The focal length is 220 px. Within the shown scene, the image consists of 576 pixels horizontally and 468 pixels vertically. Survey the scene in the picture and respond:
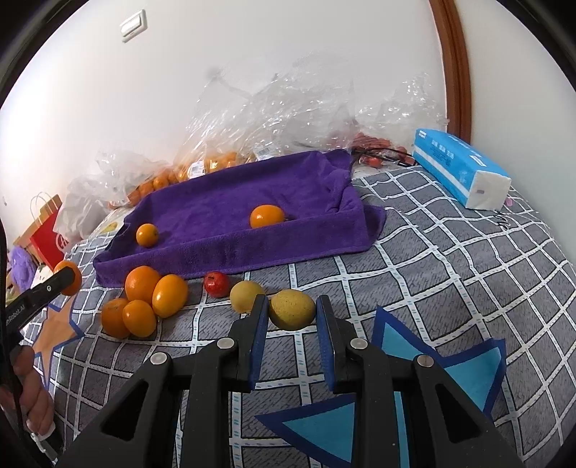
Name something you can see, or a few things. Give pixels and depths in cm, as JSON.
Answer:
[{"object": "red fruit", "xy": [217, 283], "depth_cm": 18.0}, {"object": "blue tissue pack", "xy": [461, 167], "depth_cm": 20.1}, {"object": "tray", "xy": [234, 248], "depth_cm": 19.5}, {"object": "yellow fruit", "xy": [245, 296], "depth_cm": 15.8}, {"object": "yellow-green fruit", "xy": [292, 310], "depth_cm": 10.9}]

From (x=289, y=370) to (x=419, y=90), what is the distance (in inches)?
20.01

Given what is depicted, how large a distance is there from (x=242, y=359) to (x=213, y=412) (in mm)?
27

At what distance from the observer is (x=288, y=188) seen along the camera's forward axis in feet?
1.04

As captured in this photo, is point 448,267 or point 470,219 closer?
point 448,267

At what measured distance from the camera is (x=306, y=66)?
23.6 cm

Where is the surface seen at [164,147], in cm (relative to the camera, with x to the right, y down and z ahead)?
(-34.3, -26.2, 48.2)

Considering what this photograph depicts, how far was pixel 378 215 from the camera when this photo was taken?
22.0cm

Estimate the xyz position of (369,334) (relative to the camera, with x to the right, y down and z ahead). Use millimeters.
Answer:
(52, 60, 134)

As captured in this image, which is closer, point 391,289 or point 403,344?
point 403,344

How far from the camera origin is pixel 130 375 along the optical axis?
0.399ft

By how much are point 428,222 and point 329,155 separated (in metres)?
0.22

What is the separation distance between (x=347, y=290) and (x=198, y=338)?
0.407ft

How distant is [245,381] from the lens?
0.06 meters

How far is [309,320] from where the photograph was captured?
11.1cm

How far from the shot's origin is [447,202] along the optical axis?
21.4 cm

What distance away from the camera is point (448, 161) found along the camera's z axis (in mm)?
224

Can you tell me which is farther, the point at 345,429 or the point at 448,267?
the point at 448,267
